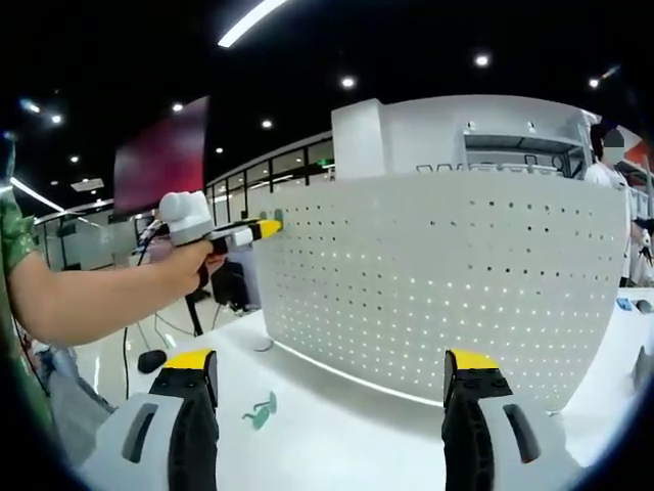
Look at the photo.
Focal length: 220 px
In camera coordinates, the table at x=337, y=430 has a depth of 25.9 centimeters.
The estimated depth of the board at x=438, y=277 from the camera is 25.4 centimeters.
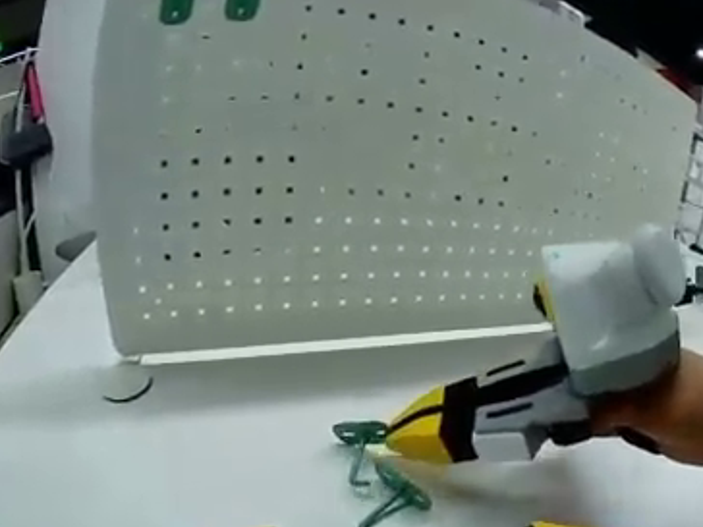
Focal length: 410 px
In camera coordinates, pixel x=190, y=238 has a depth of 32.0 centimeters.
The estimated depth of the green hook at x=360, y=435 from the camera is 25.6 centimeters.
